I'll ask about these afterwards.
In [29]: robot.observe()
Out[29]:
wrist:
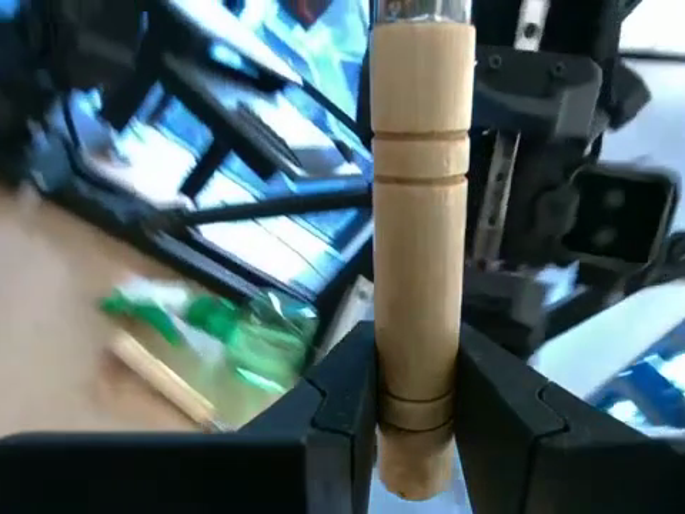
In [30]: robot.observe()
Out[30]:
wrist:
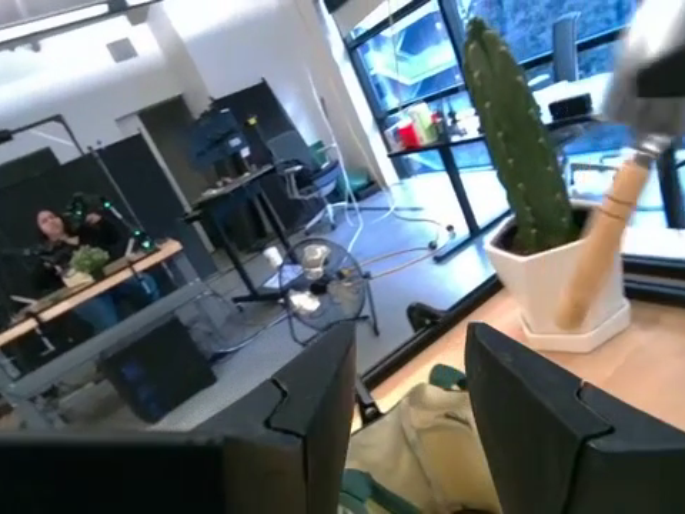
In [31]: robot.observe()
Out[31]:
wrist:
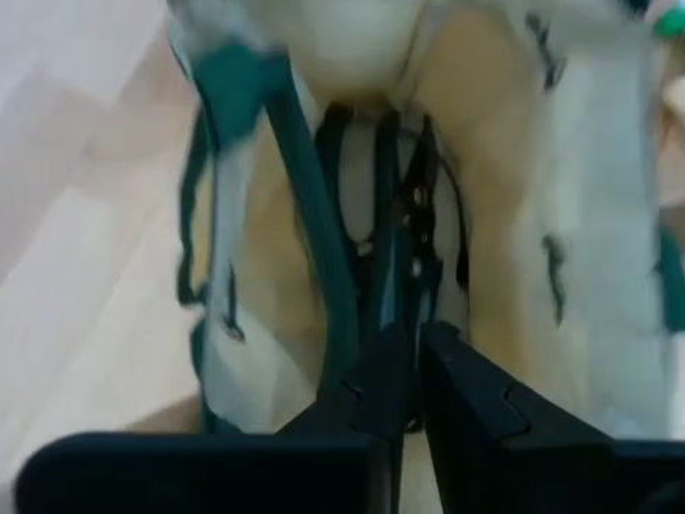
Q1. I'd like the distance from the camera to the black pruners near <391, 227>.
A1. About 25.3 centimetres from the camera.

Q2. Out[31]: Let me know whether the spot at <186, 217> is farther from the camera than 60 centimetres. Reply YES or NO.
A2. NO

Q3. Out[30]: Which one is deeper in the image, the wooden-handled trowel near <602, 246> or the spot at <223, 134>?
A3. The spot at <223, 134> sits farther back.

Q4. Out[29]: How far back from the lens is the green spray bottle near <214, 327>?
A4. Approximately 42.6 centimetres.

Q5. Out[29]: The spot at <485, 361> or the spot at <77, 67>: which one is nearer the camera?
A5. Going with the spot at <485, 361>.

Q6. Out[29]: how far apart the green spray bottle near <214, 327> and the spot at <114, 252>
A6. I get 12.9 centimetres.

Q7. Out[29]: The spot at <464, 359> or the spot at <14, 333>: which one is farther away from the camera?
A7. I think the spot at <14, 333>.

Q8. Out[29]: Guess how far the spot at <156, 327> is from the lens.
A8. 39.2 centimetres from the camera.

